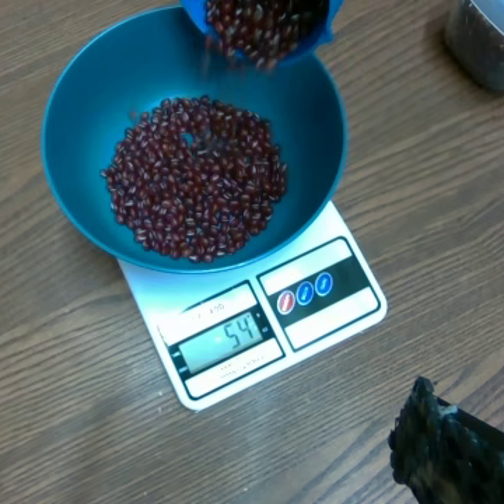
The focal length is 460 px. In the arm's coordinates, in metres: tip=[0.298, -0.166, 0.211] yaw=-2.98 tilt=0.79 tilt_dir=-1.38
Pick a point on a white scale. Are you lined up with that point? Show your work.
White scale: pixel (240, 321)
Spot straight below the gripper: (196, 410)
Gap right in the picture ≈ 0.028 m
Gap up in the picture ≈ 0.056 m
Picture right, in the arm's axes = (cos(yaw), sin(yaw)) = (cos(-2.98), sin(-2.98)) = (-0.987, -0.161)
Picture up, in the arm's axes = (-sin(yaw), cos(yaw)) = (0.161, -0.987)
Move = gap right × picture right + gap up × picture up = 0.028 × (-0.987, -0.161) + 0.056 × (0.161, -0.987) = (-0.019, -0.060) m
New position = tip + move = (0.298, -0.166) + (-0.019, -0.060) = (0.279, -0.226) m
Distance to move = √((-0.019)² + (-0.060)²) = 0.063 m
Lined up (within 0.02 m)? 0.063 ≥ 0.02, so no
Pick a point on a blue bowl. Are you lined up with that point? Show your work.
Blue bowl: pixel (143, 63)
Spot straight below the gripper: (196, 410)
Gap right in the picture ≈ -0.035 m
Gap up in the picture ≈ 0.214 m
Picture right, in the arm's axes = (cos(yaw), sin(yaw)) = (cos(-2.98), sin(-2.98)) = (-0.987, -0.161)
Picture up, in the arm's axes = (-sin(yaw), cos(yaw)) = (0.161, -0.987)
Move = gap right × picture right + gap up × picture up = -0.035 × (-0.987, -0.161) + 0.214 × (0.161, -0.987) = (0.069, -0.206) m
New position = tip + move = (0.298, -0.166) + (0.069, -0.206) = (0.367, -0.372) m
Distance to move = √(0.069² + (-0.206)²) = 0.217 m
Lined up (within 0.02 m)? 0.217 ≥ 0.02, so no
